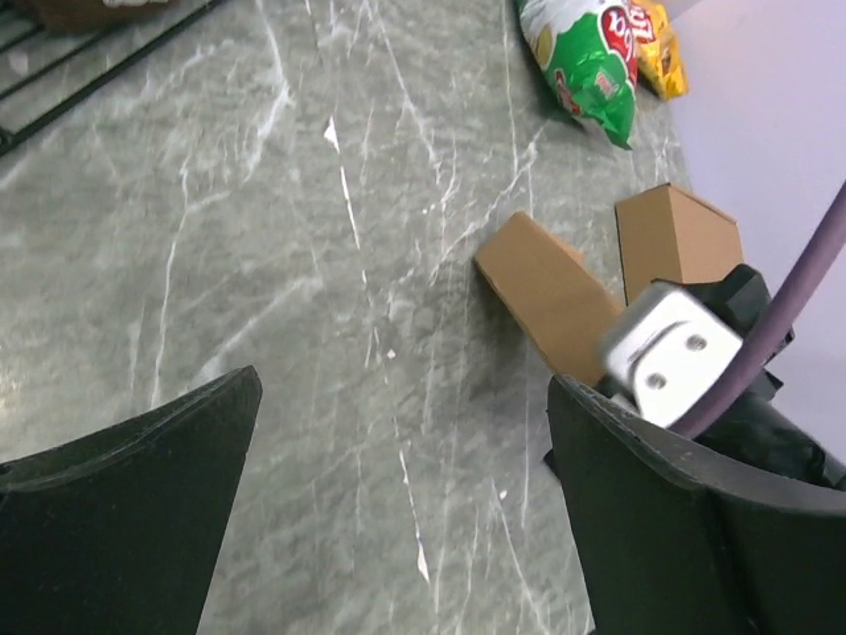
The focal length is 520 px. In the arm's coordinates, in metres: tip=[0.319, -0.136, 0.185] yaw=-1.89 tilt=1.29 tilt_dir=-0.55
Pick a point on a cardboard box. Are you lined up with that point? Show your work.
Cardboard box: pixel (562, 307)
Spot straight below the gripper: (217, 433)
Gap right in the image ≈ 0.178 m
Gap up in the image ≈ 0.086 m
Image right, in the arm's axes = (cos(yaw), sin(yaw)) = (cos(-1.89), sin(-1.89)) = (-0.314, -0.949)
Image up, in the arm's axes = (-sin(yaw), cos(yaw)) = (0.949, -0.314)
Move = gap right * image right + gap up * image up = 0.178 * (-0.314, -0.949) + 0.086 * (0.949, -0.314) = (0.026, -0.196) m
Target = tip + move = (0.319, -0.136) + (0.026, -0.196) = (0.345, -0.332) m
Length of the move = sqrt(0.026^2 + (-0.196)^2) = 0.198 m
Lined up (within 0.02 m)? 0.198 >= 0.02, so no
